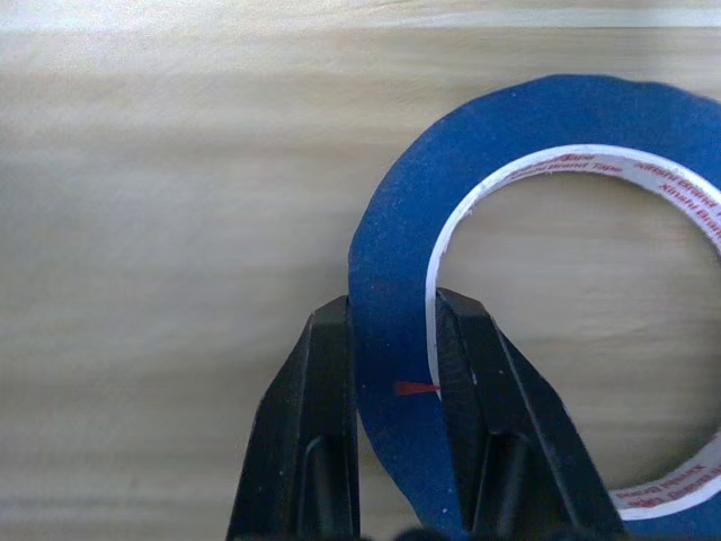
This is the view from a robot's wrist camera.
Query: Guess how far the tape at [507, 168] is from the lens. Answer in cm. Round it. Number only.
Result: 10
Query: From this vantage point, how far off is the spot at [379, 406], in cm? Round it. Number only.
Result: 10
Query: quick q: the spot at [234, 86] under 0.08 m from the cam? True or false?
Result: false
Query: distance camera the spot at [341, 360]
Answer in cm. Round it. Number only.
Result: 7
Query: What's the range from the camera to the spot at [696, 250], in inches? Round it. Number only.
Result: 5
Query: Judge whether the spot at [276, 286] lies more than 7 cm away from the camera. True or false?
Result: true
